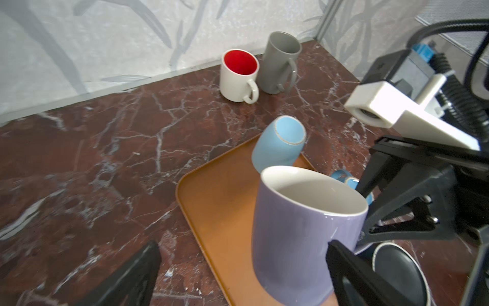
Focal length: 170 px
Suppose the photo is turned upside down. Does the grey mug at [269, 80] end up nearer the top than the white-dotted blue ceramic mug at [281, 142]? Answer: no
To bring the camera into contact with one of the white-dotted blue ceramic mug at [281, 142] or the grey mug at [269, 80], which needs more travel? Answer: the grey mug
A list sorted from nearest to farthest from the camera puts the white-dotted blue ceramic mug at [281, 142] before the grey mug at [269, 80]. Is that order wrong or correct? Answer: correct
